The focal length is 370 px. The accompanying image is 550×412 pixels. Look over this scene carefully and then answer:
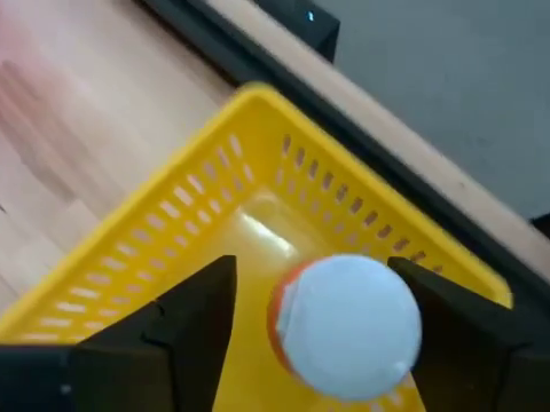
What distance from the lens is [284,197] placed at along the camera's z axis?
0.580 ft

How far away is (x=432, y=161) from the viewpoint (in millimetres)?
185

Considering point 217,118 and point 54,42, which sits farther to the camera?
point 54,42

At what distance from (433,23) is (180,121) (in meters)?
1.275

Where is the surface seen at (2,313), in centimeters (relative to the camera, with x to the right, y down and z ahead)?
(-12.8, 5.0, 17.4)

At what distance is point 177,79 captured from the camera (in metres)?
0.203

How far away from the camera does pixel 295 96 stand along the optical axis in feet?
0.595

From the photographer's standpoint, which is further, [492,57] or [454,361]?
[492,57]

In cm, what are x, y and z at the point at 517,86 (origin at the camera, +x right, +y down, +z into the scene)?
(74.8, -36.9, 113.5)

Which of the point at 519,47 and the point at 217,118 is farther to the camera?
the point at 519,47

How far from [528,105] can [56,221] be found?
1319mm

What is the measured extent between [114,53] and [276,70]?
96 mm

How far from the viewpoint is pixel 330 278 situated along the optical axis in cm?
7.3

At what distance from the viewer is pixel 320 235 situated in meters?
0.175

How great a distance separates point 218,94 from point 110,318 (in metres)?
0.122

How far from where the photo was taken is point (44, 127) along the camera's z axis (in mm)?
198

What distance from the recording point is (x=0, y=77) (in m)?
0.207

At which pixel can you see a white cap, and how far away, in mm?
[345,325], 70 mm
